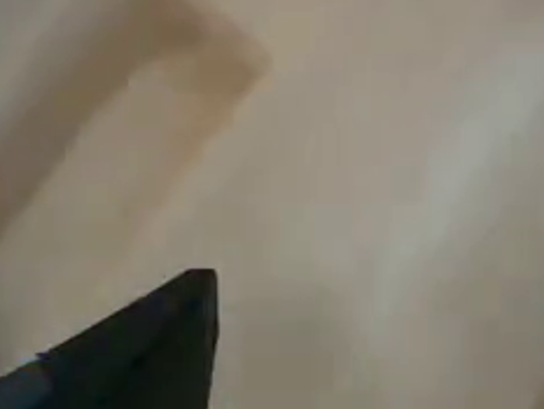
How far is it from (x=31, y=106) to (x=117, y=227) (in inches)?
1.32

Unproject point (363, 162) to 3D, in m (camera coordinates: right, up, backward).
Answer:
(0.017, 0.008, -0.138)

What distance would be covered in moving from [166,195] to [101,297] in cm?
2.4

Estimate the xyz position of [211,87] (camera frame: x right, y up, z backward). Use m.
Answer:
(-0.012, 0.023, -0.149)

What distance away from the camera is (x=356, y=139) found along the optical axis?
13.9 centimetres

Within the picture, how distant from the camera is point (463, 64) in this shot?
135 millimetres

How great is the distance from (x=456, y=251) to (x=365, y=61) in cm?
3.9

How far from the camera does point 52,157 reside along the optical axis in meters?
0.158

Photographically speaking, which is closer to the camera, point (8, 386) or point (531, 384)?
point (8, 386)

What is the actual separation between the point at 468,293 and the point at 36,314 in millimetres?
85

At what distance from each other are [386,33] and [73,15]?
67mm

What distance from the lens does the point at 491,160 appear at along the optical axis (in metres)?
0.131

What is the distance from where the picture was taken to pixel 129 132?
154 mm

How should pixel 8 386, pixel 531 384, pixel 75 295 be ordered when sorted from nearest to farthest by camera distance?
1. pixel 8 386
2. pixel 531 384
3. pixel 75 295

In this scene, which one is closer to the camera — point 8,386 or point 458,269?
point 8,386

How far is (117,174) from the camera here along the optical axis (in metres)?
0.153

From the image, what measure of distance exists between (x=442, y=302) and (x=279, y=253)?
3.1cm

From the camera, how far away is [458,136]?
0.438 feet

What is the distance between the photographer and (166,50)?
0.153 m

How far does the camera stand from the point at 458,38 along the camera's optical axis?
135mm

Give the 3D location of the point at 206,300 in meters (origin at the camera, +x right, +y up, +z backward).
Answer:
(-0.008, -0.012, -0.097)

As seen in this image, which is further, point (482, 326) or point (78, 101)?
point (78, 101)

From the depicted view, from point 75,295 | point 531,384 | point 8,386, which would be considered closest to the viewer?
point 8,386
